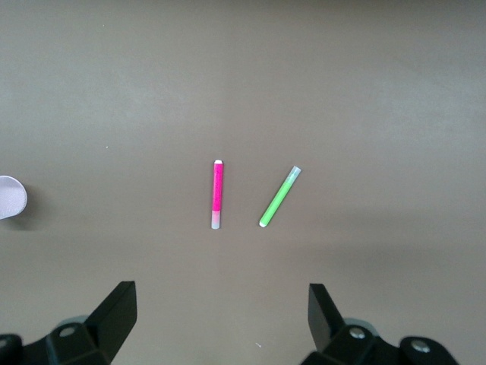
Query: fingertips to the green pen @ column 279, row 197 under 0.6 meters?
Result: yes
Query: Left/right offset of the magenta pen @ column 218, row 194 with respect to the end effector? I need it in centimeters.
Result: Close to 3.6 centimeters to the left.
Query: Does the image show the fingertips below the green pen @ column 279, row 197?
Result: Yes.
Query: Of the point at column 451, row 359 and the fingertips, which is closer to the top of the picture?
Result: The fingertips are closer to the top edge than the point at column 451, row 359.
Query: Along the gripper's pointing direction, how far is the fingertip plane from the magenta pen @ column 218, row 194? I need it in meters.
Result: Roughly 0.397 meters.
